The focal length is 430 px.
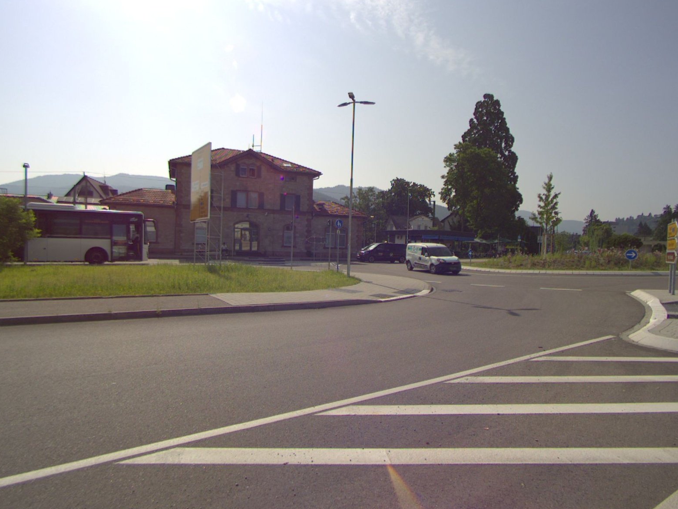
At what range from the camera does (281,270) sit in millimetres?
19037

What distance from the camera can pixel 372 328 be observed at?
8383mm

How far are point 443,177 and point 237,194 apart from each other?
36.0 meters

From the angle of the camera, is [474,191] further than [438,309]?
Yes

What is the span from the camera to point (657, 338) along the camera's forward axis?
7.60m

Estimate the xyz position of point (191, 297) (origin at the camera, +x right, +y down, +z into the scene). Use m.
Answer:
(-3.90, 1.08, 11.10)

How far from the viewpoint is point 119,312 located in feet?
30.0

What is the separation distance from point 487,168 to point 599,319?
191ft

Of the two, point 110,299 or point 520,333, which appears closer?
point 520,333

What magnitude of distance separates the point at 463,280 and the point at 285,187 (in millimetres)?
28142

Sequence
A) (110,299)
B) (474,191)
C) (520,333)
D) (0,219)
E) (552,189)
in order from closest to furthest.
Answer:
(520,333), (110,299), (0,219), (552,189), (474,191)

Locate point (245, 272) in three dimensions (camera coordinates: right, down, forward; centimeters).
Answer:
(-369, 67, 1665)

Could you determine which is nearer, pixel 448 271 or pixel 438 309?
pixel 438 309

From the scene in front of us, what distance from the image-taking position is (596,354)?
21.4 ft

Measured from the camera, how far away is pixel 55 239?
70.4 feet

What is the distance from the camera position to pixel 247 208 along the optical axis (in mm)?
43098

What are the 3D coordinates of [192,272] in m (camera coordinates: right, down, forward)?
(-5.49, 0.63, 15.65)

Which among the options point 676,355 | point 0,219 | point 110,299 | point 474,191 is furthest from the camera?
point 474,191

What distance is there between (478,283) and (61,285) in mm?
15234

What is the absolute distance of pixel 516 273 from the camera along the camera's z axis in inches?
936

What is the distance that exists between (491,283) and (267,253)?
26872 millimetres

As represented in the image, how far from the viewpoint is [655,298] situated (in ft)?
44.9

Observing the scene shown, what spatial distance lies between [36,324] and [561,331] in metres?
9.91
